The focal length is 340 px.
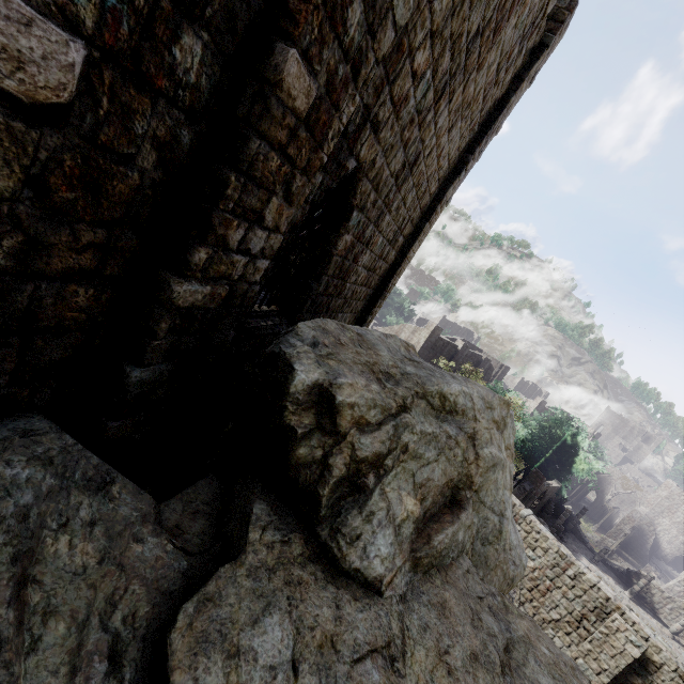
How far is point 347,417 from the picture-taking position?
3.60 metres

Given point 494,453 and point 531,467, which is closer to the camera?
point 494,453

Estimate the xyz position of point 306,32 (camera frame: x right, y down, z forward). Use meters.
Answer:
(-0.26, -2.28, 2.52)

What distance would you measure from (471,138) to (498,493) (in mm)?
9966

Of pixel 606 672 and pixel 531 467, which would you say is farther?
pixel 531 467

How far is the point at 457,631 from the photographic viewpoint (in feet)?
12.1

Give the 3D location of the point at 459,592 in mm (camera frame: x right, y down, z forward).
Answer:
(1456, 3117, 4254)

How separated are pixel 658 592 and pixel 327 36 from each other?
51968 mm

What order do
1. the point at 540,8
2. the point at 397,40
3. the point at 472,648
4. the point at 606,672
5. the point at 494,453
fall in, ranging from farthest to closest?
1. the point at 606,672
2. the point at 540,8
3. the point at 494,453
4. the point at 397,40
5. the point at 472,648

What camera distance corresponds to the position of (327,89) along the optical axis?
3.10 metres

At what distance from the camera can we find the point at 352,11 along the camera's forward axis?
109 inches

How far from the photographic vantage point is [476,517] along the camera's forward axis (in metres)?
5.73

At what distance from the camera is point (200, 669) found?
2.17 m

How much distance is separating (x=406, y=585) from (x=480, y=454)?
264 centimetres

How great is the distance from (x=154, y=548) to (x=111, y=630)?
603 millimetres

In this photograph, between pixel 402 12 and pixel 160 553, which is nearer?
pixel 160 553

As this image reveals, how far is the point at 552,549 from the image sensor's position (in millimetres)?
17281

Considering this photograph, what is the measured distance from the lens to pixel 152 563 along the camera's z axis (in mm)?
2648

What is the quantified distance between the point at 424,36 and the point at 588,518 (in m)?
78.4

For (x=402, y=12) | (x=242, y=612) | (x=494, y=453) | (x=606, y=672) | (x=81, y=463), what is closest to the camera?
(x=242, y=612)

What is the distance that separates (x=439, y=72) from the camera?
5.82m

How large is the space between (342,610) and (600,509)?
264ft

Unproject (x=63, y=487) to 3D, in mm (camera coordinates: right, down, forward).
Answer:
(-2038, 1068, 2504)
